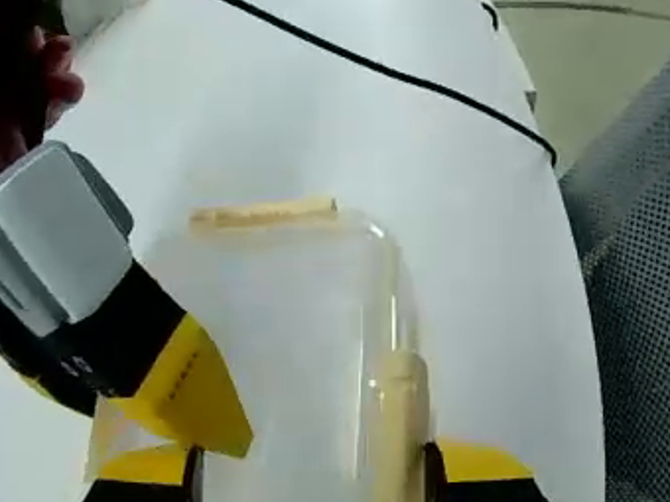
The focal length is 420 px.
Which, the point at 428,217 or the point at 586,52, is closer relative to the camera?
the point at 428,217

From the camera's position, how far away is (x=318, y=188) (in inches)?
10.00

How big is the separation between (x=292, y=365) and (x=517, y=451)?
0.12m

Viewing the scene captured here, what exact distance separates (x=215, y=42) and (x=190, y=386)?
376 mm

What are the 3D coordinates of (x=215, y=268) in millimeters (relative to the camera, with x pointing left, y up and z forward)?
(71, -11, 242)

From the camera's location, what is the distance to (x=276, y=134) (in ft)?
0.93

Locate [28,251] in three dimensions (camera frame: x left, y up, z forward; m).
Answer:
(0.055, 0.000, 0.060)

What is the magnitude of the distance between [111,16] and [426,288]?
62.6 centimetres

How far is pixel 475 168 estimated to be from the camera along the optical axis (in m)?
0.24

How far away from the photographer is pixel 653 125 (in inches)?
6.33

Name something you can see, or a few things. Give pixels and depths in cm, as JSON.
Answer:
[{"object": "table", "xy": [365, 30], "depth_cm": 32.7}]

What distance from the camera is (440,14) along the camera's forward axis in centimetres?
32.2

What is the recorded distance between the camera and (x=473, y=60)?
0.28 meters

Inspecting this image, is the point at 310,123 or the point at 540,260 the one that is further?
the point at 310,123

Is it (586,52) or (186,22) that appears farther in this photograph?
(586,52)

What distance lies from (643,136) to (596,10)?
2155mm

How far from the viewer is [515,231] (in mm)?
214

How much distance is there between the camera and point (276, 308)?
0.22 meters
